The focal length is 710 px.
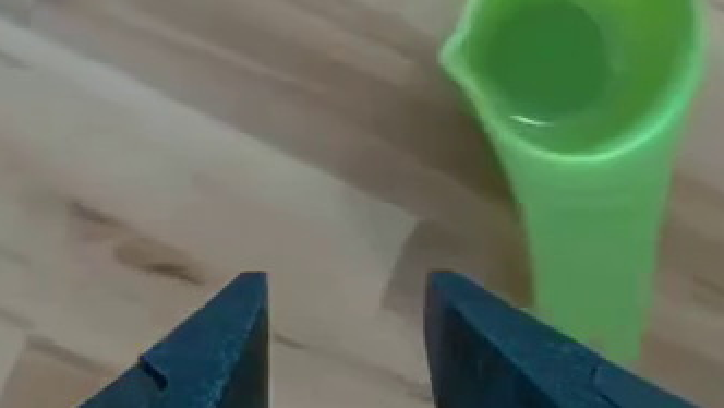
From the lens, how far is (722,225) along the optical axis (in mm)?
243

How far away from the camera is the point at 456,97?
231mm

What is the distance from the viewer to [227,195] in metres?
0.230

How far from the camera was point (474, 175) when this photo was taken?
0.771ft

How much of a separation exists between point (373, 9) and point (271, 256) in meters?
0.087

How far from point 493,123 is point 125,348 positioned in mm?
141

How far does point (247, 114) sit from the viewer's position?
0.227m

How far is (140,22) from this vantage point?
22.1cm

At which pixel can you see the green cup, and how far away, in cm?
(578, 92), 22.9 cm

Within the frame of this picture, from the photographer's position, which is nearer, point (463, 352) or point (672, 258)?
point (463, 352)

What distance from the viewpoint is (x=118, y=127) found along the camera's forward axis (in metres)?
0.224

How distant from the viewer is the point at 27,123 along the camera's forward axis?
0.222m

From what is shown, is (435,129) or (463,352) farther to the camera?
(435,129)

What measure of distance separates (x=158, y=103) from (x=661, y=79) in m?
0.153

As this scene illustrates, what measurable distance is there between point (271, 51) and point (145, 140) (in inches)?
2.00

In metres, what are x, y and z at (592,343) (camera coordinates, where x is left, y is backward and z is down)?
(-0.068, -0.222, 0.042)

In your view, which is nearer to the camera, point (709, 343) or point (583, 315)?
point (583, 315)

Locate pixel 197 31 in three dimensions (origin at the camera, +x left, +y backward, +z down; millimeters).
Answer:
(53, -222, -56)
